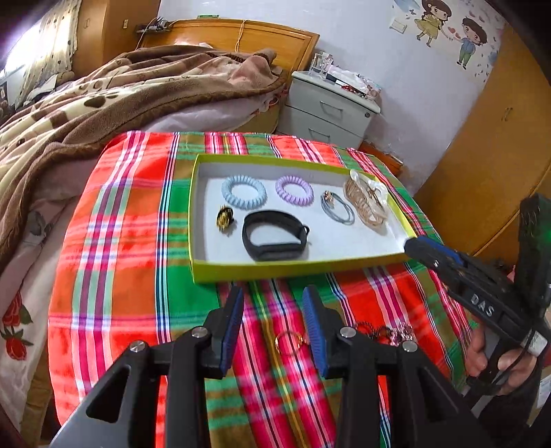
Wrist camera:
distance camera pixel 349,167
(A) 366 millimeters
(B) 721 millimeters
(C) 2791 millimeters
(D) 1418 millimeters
A
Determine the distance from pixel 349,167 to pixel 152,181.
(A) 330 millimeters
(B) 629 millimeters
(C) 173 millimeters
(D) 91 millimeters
A
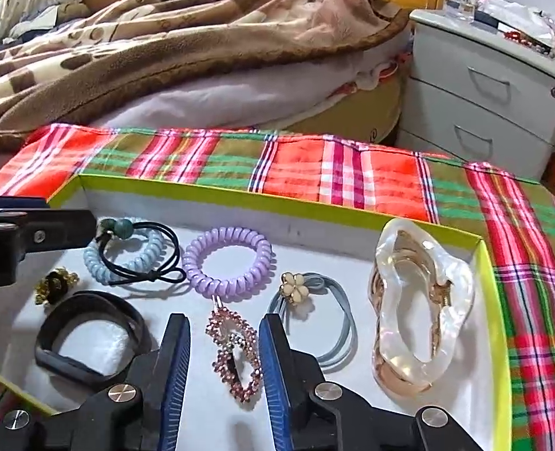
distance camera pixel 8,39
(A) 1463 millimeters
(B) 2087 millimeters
A
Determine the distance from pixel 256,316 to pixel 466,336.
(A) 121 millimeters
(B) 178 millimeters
A
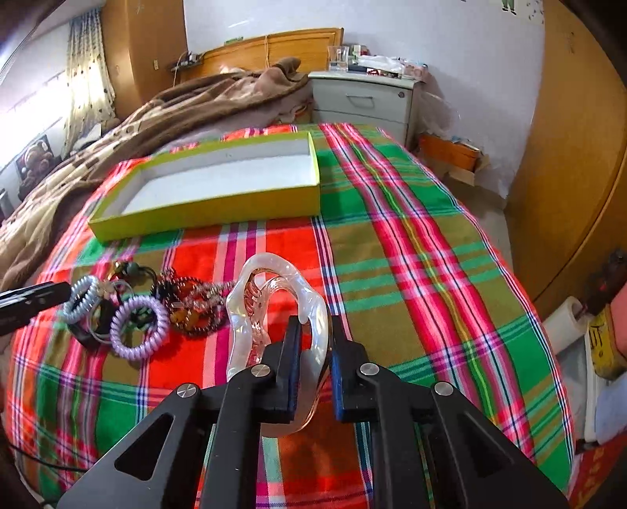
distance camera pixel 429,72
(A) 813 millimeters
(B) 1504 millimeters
A
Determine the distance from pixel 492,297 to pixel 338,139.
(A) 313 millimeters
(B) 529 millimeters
A
